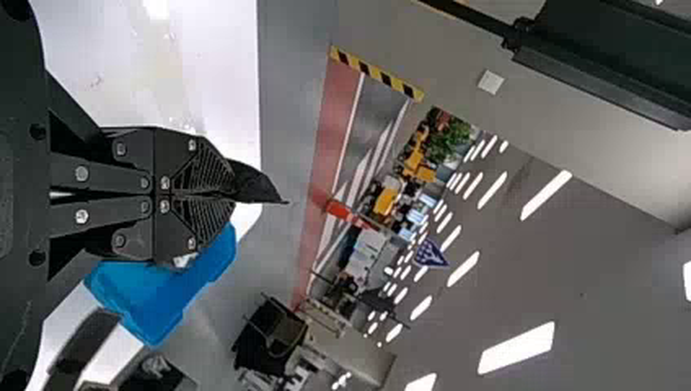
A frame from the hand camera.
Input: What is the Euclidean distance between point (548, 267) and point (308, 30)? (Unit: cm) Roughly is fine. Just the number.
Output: 328
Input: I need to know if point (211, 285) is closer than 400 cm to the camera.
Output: yep
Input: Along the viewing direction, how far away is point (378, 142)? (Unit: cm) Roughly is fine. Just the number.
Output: 672
